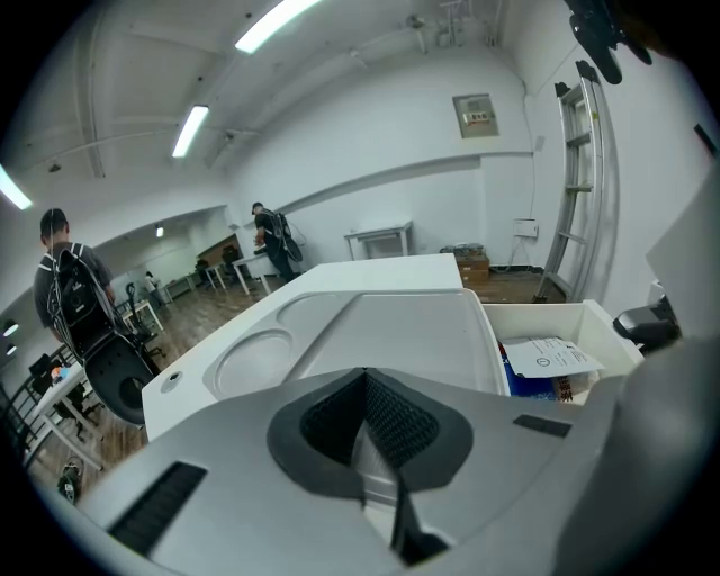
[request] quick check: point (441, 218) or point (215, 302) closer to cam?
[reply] point (441, 218)
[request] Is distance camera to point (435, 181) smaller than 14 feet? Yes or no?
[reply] yes
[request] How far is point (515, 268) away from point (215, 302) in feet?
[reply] 18.5 feet
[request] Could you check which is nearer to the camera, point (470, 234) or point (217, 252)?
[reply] point (470, 234)
